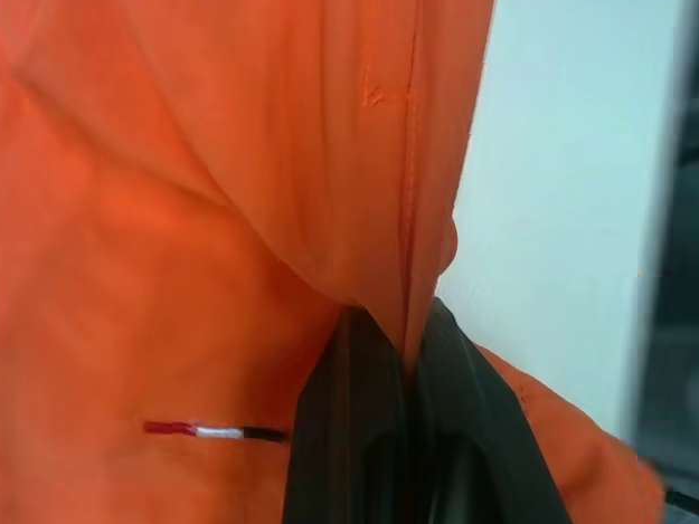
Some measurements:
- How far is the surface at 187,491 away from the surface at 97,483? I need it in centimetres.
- 2.0 cm.
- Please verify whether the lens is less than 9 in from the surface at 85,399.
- Yes.
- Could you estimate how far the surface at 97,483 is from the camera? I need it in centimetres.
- 9.2 cm.
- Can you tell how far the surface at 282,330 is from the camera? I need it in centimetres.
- 8.8 cm.
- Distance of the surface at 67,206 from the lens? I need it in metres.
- 0.100 m.
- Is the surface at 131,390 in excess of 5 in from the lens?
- No.
